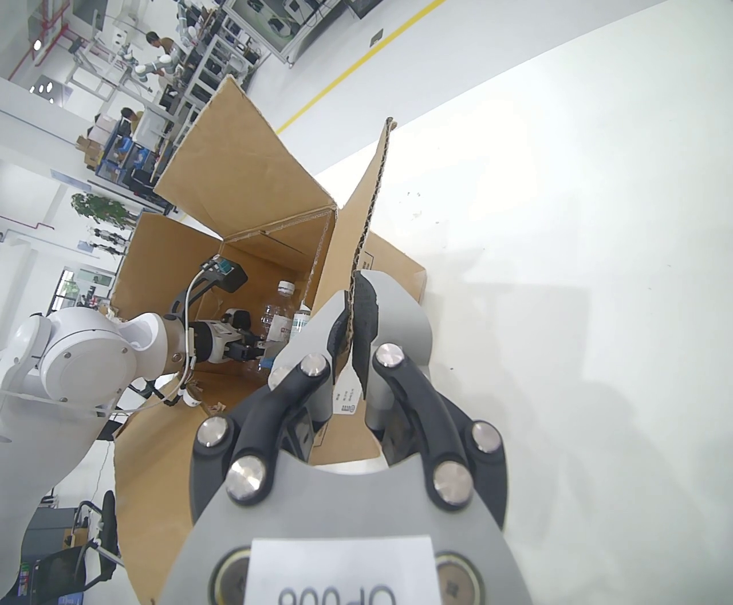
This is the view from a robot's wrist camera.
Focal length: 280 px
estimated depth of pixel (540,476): 0.7 feet.
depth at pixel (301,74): 9.0 feet.
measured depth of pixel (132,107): 14.8 feet.
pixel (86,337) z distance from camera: 0.8 feet.
